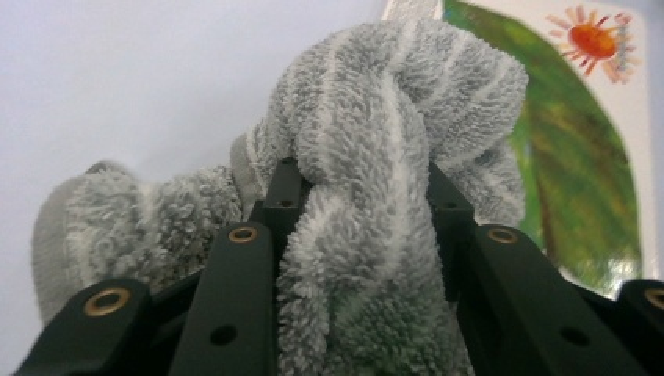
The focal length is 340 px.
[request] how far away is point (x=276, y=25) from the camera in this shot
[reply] 183 millimetres
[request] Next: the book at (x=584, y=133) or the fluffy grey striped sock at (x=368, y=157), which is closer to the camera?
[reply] The fluffy grey striped sock
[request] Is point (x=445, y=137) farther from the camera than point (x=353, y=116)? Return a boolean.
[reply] True
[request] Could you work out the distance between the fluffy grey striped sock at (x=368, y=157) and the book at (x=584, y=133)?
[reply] 122 millimetres
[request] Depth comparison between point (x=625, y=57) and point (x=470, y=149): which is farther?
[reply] Point (x=625, y=57)
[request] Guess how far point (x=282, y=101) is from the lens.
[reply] 97 millimetres
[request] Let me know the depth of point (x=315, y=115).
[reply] 86 millimetres
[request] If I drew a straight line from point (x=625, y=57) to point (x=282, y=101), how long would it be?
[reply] 172 millimetres
